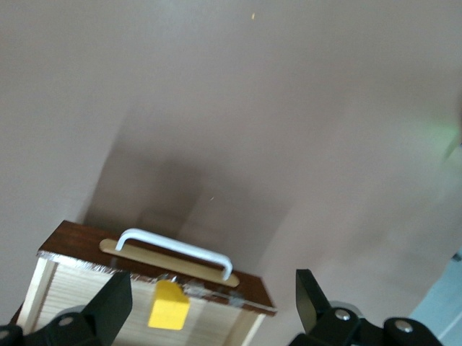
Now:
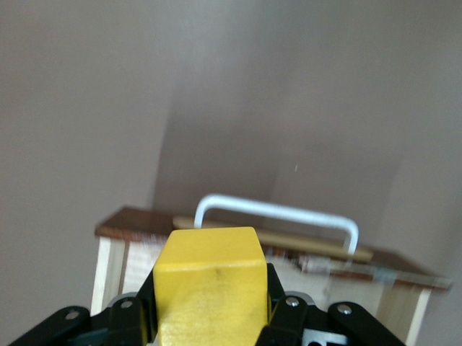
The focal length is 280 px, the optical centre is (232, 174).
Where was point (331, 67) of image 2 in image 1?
[254, 129]
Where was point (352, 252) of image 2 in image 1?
[225, 280]
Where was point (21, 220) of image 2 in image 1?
out of view
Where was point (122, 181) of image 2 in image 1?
[64, 184]
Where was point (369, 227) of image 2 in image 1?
[259, 248]
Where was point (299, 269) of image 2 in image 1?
[181, 291]
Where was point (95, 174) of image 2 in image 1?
[40, 175]
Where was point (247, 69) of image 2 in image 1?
[187, 117]
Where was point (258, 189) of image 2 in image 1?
[179, 208]
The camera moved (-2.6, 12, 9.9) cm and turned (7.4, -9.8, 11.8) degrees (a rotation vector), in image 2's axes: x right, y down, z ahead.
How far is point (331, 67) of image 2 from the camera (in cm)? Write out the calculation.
In image 1: (254, 129)
Lens distortion: small
Without the rotation = (254, 129) rotated by (-7.4, 9.8, -11.8) degrees = (296, 156)
Shift in y = 156 − 67 = 89 px
Pixels from centre = 156 − 174 = -18 px
Depth = (focal length × move down − pixels from centre × move ahead) ÷ shift = (280 × 12 − (-18) × 9.9) ÷ 89 = (3360 − (-178.2)) ÷ 89 = 3538.2 ÷ 89 = 39.8 cm
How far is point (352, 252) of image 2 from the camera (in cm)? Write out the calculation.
In image 1: (225, 280)
Lens distortion: small
Without the rotation = (225, 280) rotated by (-7.4, 9.8, -11.8) degrees = (302, 320)
Shift in y = 320 − 252 = 68 px
Pixels from centre = 320 − 174 = 146 px
Depth = (focal length × move down − pixels from centre × move ahead) ÷ shift = (280 × 12 − 146 × 9.9) ÷ 68 = (3360 − 1445.4) ÷ 68 = 1914.6 ÷ 68 = 28.2 cm
